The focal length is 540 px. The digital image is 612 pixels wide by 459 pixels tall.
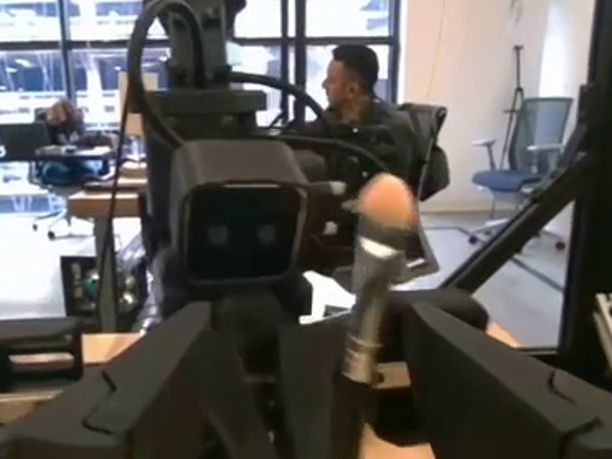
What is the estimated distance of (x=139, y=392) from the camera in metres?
0.07

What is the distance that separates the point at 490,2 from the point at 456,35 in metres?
0.32

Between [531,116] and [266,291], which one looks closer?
[266,291]

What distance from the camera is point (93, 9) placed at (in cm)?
381.0

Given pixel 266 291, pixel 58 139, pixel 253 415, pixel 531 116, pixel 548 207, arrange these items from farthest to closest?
pixel 531 116
pixel 58 139
pixel 548 207
pixel 266 291
pixel 253 415

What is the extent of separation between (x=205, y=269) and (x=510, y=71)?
13.458 feet

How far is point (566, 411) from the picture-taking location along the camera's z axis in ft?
0.22

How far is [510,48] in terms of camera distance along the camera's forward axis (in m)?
3.84

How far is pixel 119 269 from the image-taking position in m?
1.83

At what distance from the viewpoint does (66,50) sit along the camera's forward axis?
3.84 m

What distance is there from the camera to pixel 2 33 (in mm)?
3790

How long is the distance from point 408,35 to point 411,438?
3.87 meters

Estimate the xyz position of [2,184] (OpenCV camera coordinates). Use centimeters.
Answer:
(-214.0, -32.0, 359.1)

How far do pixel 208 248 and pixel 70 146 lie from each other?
3.55 metres

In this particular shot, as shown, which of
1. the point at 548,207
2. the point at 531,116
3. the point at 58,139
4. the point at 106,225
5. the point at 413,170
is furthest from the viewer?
the point at 531,116

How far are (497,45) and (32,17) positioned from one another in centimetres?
335.6

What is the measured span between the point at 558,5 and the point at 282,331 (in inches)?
162.90

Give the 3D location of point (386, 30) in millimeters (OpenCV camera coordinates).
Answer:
(567, -1421, 3890)

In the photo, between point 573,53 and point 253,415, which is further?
point 573,53

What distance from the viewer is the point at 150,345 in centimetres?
8.2

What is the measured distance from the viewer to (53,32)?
3.82 metres

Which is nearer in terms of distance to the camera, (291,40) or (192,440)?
(192,440)

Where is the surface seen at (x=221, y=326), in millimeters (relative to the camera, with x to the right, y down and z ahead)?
(-31, 36, 195)
